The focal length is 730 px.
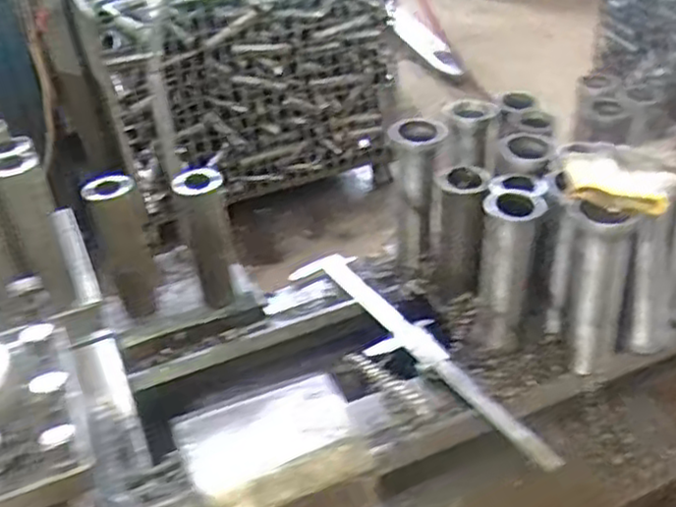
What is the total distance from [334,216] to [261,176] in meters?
0.406

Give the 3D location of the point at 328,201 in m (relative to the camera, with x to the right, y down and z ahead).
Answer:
(-0.034, -0.187, 2.659)

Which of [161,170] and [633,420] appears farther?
[161,170]

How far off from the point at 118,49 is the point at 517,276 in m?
1.612

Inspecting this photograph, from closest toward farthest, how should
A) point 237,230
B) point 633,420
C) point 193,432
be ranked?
1. point 193,432
2. point 633,420
3. point 237,230

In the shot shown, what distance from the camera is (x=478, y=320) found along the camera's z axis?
795mm

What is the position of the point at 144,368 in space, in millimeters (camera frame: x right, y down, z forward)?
(-216, 129, 813)

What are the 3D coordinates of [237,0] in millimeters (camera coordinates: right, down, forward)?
(-289, -724, 2088)

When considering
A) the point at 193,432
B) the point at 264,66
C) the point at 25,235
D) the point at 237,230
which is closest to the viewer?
the point at 193,432

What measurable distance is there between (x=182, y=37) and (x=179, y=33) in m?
0.013

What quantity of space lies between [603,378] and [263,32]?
5.280 ft

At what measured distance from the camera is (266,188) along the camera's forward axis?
93.91 inches

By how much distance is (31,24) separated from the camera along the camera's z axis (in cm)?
219.7

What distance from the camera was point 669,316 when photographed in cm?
81.8

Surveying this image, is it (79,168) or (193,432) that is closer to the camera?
(193,432)

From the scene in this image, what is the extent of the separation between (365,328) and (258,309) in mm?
146

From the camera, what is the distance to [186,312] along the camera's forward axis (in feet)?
2.800

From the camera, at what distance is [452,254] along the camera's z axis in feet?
2.799

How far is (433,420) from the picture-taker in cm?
73.2

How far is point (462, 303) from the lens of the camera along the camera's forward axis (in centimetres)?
84.5

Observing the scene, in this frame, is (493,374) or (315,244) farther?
(315,244)

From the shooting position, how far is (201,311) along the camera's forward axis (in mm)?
856

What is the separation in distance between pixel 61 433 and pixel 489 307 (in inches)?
18.39
